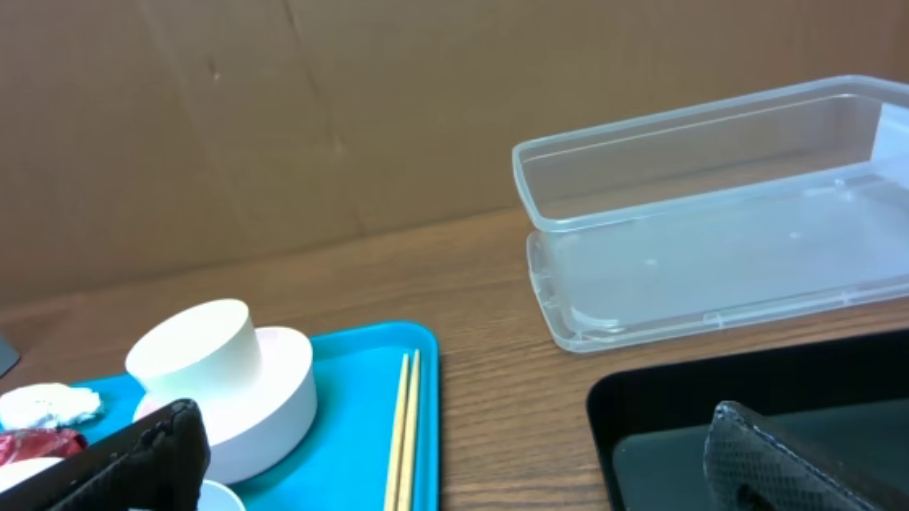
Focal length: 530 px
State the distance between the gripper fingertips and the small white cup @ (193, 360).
26.8 centimeters

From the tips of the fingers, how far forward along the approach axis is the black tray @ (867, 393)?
15.6 centimeters

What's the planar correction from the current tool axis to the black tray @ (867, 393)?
Right 22.8 centimeters, then down 12.7 centimeters

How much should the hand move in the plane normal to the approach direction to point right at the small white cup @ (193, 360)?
Left 15.5 centimeters, then down 12.5 centimeters

